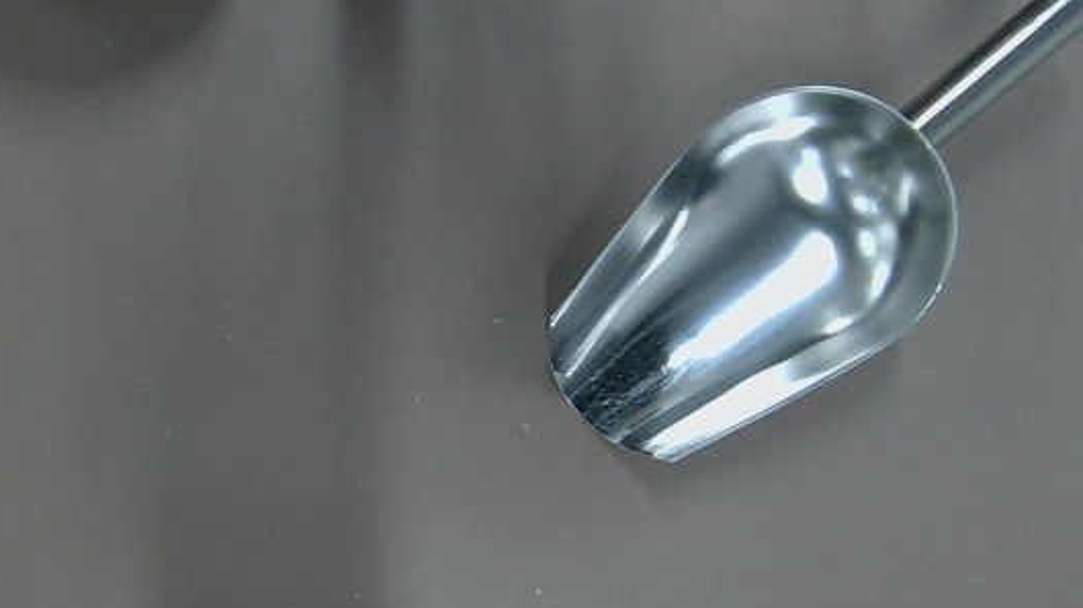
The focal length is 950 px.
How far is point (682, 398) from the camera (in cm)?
34.9
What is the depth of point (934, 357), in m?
0.36
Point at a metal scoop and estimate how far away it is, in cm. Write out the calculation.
Position in the image: (793, 242)
Edge pixels: (777, 95), (905, 331)
Apparent size = √((905 - 777)² + (331 - 95)²) = 268 px
True size ≈ 9.3 cm
Distance from the camera = focal length · true size / apparent size = 950 · 9.3 / 268 = 33.0 cm
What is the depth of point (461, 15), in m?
0.37
